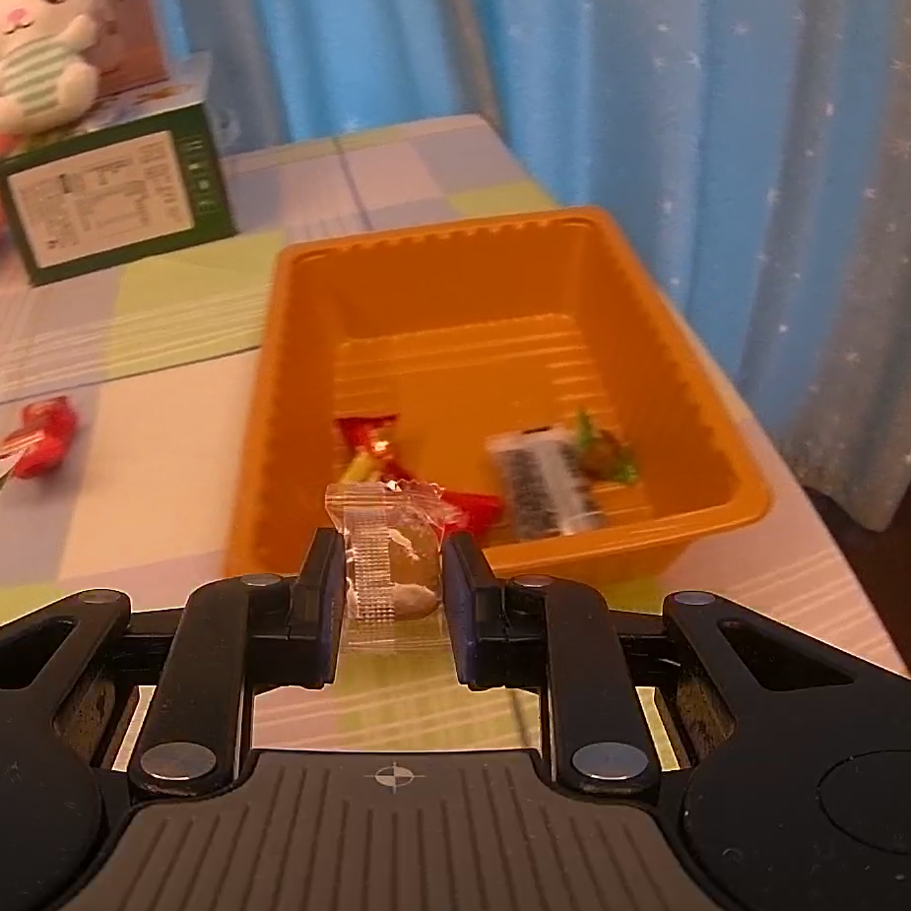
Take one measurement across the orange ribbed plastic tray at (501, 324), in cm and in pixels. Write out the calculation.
Real span ≈ 21.8 cm
Opposite edges: (255, 388), (719, 398)
Span in pixels = √((719 - 255)² + (398 - 388)²) = 464 px
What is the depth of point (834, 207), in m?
0.89
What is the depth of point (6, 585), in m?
0.35
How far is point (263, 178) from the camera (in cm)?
73.2
